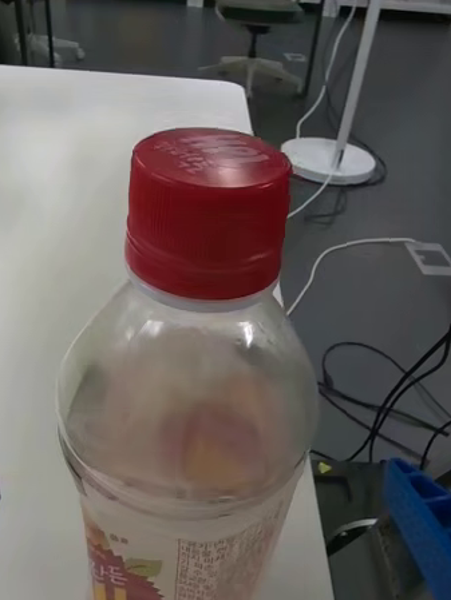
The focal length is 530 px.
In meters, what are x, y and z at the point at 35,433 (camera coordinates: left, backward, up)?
(0.111, -0.297, -0.078)

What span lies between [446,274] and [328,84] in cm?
225.1

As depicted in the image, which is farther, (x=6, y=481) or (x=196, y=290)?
(x=6, y=481)

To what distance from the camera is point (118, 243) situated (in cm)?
47.3

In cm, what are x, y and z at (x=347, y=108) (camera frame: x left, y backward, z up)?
(-51.7, -232.0, 81.7)

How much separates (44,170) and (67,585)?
18.15 inches

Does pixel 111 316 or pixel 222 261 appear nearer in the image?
pixel 222 261

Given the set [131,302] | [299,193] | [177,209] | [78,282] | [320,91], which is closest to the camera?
[177,209]

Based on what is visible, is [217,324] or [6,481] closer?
[217,324]

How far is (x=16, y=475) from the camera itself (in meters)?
0.274

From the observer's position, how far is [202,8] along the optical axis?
5518 mm

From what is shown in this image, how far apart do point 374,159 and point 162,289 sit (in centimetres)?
280.5

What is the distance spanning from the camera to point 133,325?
0.364 feet

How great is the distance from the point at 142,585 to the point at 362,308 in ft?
5.379

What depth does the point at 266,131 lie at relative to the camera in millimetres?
2930

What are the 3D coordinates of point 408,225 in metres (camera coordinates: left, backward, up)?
(-0.740, -2.191, 0.302)

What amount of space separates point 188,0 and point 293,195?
4.205 meters

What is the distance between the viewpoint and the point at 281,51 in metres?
4.245

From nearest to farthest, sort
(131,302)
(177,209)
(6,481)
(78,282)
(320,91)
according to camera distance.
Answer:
(177,209) < (131,302) < (6,481) < (78,282) < (320,91)

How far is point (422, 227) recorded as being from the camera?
85.79 inches

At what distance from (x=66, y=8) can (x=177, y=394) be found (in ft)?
19.437

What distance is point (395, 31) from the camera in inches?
209.92

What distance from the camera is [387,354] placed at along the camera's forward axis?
1.546 meters
